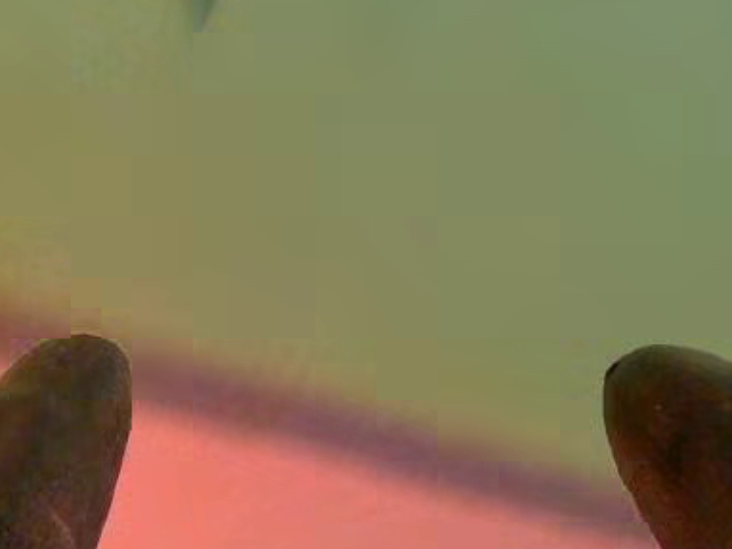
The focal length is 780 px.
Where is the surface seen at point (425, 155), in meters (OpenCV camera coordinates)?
(0.014, -0.028, 0.187)

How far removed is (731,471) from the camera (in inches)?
3.04

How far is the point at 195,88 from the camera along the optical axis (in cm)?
17.8

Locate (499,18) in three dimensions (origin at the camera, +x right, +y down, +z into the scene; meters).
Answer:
(0.028, -0.054, 0.170)

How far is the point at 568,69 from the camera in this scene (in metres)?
0.176

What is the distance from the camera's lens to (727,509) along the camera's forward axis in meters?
0.077

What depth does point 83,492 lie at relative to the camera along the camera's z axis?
76mm

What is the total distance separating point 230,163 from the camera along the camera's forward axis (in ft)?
0.616

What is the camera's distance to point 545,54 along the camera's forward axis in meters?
0.174

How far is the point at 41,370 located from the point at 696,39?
15.3 centimetres

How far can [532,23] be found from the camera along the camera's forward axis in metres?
0.170

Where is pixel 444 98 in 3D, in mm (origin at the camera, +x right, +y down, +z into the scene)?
(18, -40, 180)

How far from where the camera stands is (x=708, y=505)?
0.080 meters
